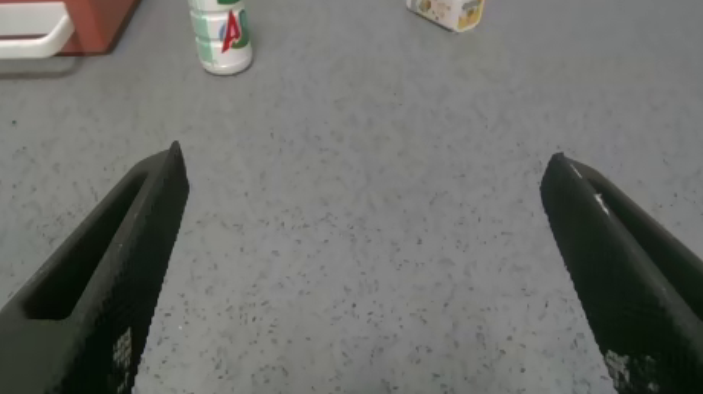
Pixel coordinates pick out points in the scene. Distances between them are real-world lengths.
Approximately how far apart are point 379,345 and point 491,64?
12.74 inches

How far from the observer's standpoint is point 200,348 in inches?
10.81

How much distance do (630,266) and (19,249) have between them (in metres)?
0.36

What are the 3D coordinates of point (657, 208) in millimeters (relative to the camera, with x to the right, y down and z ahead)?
(216, 8, 360)

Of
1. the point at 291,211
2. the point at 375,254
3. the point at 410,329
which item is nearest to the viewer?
the point at 410,329

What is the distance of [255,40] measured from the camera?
0.52m

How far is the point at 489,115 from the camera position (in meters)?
0.43

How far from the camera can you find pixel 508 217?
0.35m

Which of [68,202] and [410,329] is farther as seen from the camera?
[68,202]

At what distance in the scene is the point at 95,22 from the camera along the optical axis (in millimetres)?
461

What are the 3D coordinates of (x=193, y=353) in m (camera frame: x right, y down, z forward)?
(-0.088, 0.087, 0.272)

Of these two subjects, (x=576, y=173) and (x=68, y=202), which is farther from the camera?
(x=68, y=202)

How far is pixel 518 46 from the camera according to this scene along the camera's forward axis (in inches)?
20.46

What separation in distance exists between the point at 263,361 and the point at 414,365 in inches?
3.24

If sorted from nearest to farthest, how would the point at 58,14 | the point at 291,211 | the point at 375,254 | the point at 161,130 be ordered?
the point at 375,254
the point at 291,211
the point at 161,130
the point at 58,14

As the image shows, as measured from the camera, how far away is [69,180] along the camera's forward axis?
1.195 ft

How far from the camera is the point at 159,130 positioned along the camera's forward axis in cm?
40.8

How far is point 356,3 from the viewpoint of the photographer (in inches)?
22.96

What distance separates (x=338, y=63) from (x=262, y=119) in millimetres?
113

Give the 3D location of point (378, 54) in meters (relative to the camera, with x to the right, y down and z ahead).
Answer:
(0.027, -0.144, 0.501)

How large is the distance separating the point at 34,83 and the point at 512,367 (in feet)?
1.55

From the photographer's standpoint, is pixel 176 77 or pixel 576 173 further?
pixel 176 77

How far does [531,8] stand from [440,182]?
0.33 meters
